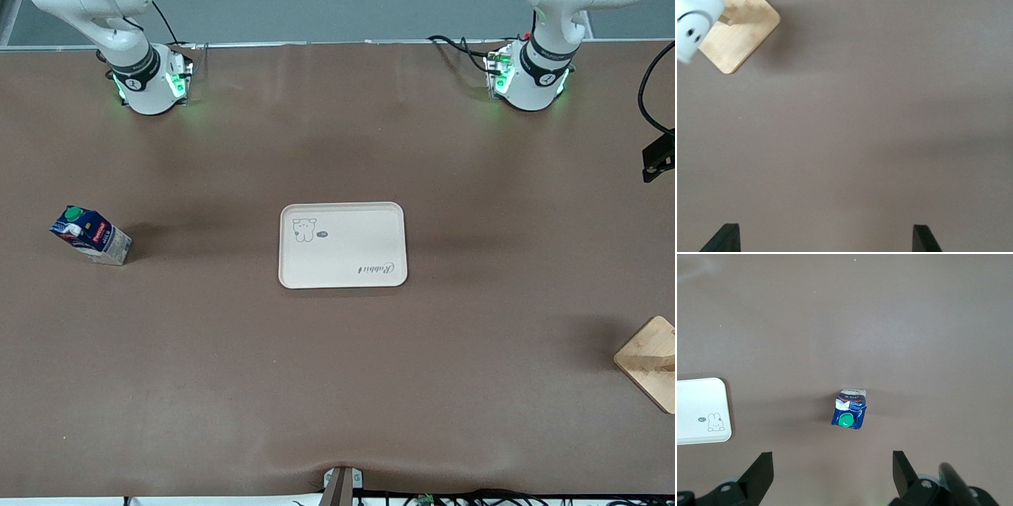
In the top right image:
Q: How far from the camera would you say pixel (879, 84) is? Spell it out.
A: five hundred eighty-four millimetres
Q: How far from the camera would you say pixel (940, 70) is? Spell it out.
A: five hundred seventy-four millimetres
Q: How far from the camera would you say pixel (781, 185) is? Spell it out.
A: six hundred thirty millimetres
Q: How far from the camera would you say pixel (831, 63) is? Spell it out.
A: five hundred eighty-two millimetres
